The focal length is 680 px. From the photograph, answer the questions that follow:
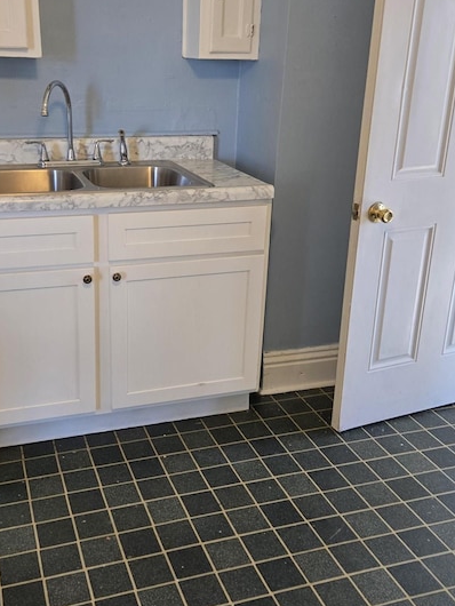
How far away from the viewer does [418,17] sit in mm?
2182

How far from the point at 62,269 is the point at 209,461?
0.84 meters

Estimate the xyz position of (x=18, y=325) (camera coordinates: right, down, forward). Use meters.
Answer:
(-0.69, 0.07, 2.19)

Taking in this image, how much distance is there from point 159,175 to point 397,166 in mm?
935

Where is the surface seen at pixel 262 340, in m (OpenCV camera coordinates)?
(0.14, 0.15, 2.74)

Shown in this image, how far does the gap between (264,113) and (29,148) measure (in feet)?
3.07

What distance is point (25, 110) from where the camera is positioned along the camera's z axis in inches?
102

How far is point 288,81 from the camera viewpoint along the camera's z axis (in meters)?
2.49

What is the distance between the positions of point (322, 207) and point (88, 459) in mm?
1314

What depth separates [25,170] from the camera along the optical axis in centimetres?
253

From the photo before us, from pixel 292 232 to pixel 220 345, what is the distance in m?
0.55

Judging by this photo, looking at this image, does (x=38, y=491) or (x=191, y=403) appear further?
(x=191, y=403)

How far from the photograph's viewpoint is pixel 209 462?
7.79ft

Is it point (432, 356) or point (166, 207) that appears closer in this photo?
point (166, 207)

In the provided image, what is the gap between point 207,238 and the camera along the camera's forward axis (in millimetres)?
2359

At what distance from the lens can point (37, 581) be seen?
5.92 feet

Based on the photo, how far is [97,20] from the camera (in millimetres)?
2577

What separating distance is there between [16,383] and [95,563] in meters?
0.68

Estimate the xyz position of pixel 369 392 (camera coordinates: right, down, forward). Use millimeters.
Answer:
(533, 337, 2599)

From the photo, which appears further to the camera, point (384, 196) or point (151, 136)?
point (151, 136)

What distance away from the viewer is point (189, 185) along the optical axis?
2458 millimetres
